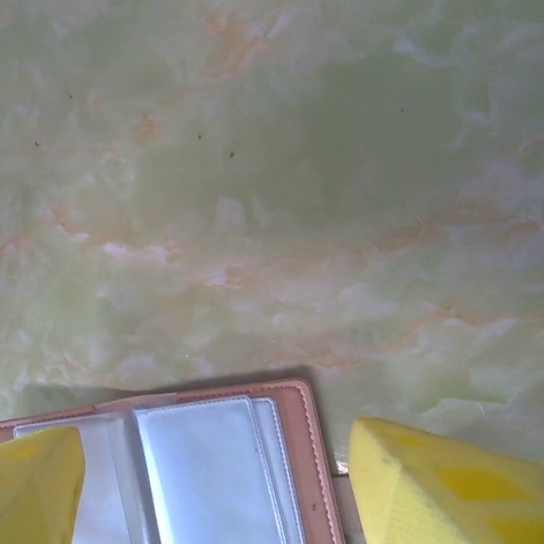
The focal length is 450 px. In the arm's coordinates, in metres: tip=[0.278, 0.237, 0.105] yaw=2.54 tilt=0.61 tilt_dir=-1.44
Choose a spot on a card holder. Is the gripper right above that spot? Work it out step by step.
Card holder: pixel (186, 474)
Spot straight below the gripper: (312, 359)
Error right in the image ≈ -0.054 m
Error up in the image ≈ -0.050 m
Image right, in the arm's axes = (cos(yaw), sin(yaw)) = (cos(2.54), sin(2.54)) = (-0.824, 0.566)
Image up, in the arm's axes = (-sin(yaw), cos(yaw)) = (-0.566, -0.824)
Move = error right * image right + error up * image up = -0.054 * (-0.824, 0.566) + (-0.050) * (-0.566, -0.824) = (0.073, 0.011) m
Target = tip + move = (0.278, 0.237) + (0.073, 0.011) = (0.351, 0.248) m
Distance to move = sqrt(0.073^2 + 0.011^2) = 0.074 m
Lined up (within 0.02 m)? 0.074 >= 0.02, so no
